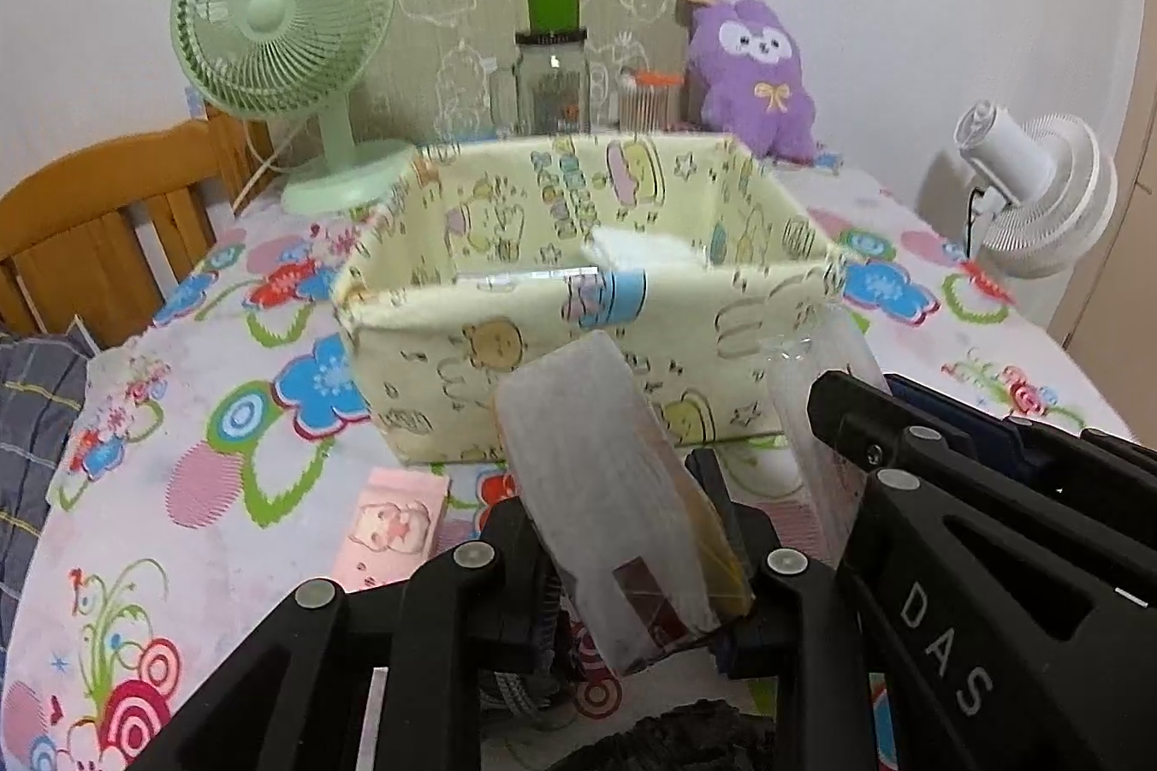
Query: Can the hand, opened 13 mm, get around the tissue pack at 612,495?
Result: No
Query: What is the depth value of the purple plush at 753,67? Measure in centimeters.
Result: 51.8 cm
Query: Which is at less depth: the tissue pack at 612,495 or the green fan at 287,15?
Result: The tissue pack
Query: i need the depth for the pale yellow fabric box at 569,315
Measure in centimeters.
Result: 17.7 cm
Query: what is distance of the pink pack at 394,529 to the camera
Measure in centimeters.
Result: 19.0 cm
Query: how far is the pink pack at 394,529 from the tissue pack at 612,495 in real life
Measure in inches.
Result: 6.2 in
